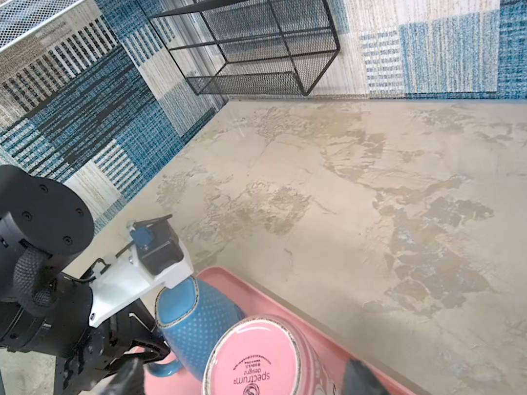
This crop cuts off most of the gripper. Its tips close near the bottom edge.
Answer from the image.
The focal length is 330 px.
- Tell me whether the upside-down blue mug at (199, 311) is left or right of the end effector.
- Left.
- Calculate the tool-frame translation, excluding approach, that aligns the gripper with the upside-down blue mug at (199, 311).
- Left: 3.9 cm, down: 14.1 cm.
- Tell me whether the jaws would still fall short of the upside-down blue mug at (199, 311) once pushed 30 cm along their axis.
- No.
